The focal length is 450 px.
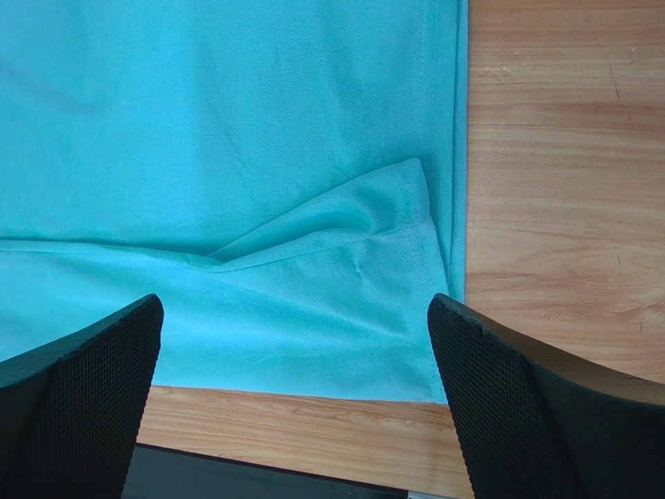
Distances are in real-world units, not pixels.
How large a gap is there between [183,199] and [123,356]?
0.616 feet

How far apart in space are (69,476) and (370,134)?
21.4 cm

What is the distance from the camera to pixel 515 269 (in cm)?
26.3

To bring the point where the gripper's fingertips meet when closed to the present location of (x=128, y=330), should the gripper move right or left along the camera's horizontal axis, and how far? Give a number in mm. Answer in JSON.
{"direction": "left", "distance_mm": 43}

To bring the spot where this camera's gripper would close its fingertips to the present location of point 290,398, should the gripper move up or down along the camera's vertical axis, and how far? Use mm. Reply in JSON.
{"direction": "down", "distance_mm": 89}

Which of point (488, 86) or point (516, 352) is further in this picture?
point (488, 86)

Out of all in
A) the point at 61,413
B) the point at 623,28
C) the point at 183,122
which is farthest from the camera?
the point at 183,122

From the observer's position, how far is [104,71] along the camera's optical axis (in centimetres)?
26.9

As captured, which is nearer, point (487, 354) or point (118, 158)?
point (487, 354)

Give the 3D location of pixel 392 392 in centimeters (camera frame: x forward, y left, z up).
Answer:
(29.9, -3.9, -9.4)

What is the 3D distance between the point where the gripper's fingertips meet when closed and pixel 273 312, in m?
0.15

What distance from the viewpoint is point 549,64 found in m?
0.23

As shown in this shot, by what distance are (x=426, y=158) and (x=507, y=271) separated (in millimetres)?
80

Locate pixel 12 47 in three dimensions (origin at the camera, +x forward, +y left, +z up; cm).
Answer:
(27.4, 21.0, 13.2)

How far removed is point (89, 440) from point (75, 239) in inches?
10.10

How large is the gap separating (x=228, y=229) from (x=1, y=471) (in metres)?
0.23

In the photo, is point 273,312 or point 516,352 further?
point 273,312

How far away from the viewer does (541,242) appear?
0.26 metres

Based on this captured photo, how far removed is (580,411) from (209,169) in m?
0.25

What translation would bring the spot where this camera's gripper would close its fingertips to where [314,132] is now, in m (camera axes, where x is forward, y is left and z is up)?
(0.109, -0.001, 0.085)

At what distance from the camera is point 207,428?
1.107 ft

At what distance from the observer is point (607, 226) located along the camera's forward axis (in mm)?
248

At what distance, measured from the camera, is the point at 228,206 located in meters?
0.28

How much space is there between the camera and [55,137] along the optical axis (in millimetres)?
288

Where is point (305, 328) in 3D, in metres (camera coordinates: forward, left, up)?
(0.294, 0.018, -0.052)

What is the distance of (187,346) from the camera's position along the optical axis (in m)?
0.31

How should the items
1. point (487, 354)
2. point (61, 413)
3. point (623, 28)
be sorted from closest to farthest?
point (61, 413), point (487, 354), point (623, 28)
